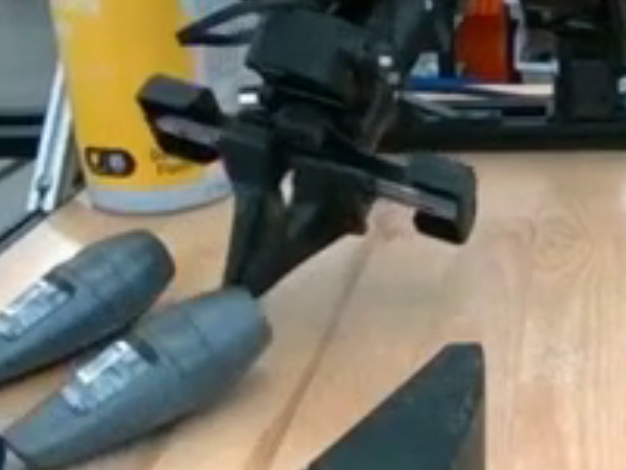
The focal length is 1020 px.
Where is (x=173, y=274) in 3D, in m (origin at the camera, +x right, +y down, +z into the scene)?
(-0.069, 0.020, 0.540)

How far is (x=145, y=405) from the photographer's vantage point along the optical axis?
427mm

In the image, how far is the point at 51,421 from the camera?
428 millimetres

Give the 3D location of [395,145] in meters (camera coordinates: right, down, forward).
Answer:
(0.064, -0.066, 0.750)

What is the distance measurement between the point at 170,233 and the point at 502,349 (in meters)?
0.259

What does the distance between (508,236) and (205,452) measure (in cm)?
24.4

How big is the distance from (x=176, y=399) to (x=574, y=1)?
40.6 cm

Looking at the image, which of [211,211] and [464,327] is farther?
[211,211]

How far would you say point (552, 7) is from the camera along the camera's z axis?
0.690m

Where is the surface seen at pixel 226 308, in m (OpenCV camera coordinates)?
(-0.035, 0.031, 0.450)

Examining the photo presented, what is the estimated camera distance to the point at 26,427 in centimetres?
43.0

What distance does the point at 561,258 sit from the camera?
554 mm

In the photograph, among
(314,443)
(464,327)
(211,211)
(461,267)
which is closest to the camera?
(314,443)

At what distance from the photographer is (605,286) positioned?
0.515 meters

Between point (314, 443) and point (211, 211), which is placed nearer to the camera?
point (314, 443)

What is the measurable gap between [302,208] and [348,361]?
0.271 feet

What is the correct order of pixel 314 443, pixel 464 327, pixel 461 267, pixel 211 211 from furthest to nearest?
pixel 211 211
pixel 461 267
pixel 464 327
pixel 314 443

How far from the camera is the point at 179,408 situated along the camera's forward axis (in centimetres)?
43.3

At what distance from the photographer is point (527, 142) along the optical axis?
2.371 feet

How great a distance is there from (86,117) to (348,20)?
224 millimetres

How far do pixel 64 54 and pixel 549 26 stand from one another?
32.9 centimetres

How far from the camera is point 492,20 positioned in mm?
2607

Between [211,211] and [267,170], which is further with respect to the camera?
[211,211]
